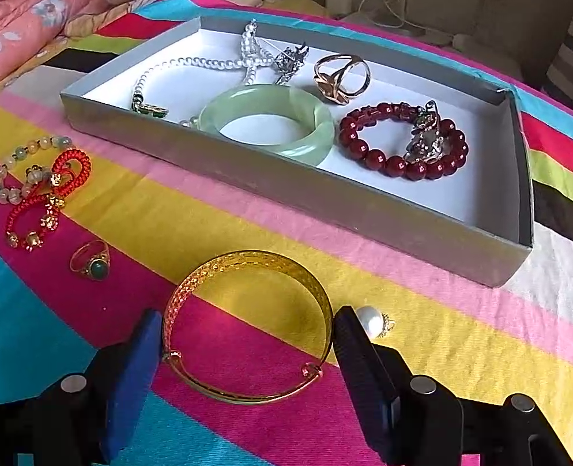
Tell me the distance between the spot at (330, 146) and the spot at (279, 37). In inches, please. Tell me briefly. Straight line: 6.1 inches.
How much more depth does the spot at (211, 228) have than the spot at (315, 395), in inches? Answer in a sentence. Depth difference is 1.8 inches.
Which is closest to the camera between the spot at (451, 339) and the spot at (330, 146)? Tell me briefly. The spot at (451, 339), by the look of it.
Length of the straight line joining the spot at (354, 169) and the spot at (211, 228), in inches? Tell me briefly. Close to 3.3 inches.
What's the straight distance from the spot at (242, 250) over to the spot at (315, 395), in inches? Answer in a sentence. They're about 2.5 inches apart.
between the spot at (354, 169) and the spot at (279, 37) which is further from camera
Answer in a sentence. My answer is the spot at (279, 37).
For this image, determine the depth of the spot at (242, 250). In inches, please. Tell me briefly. Depth: 5.6 inches.
